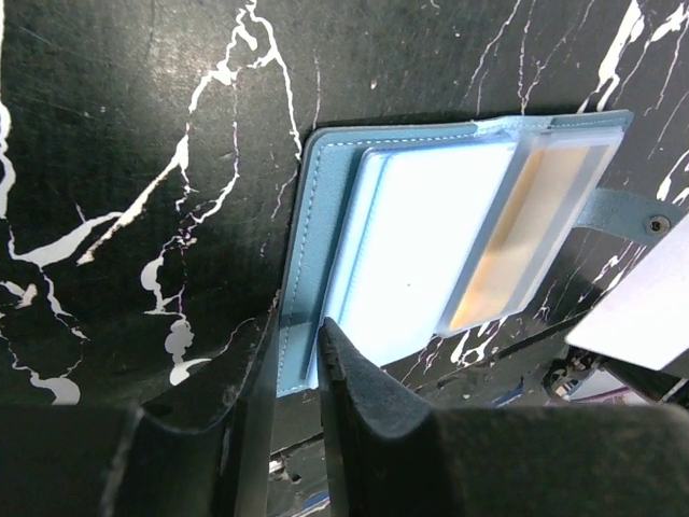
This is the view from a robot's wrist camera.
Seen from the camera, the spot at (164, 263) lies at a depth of 11.2 cm.
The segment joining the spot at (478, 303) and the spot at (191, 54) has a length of 15.8 cm.
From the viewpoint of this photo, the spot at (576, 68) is 17.0 cm away.
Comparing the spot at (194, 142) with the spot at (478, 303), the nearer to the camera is the spot at (194, 142).
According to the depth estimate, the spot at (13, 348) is 10.0 cm from the camera.
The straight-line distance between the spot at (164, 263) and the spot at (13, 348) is 3.9 cm.
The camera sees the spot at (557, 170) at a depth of 18.0 cm.
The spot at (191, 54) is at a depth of 8.8 cm.
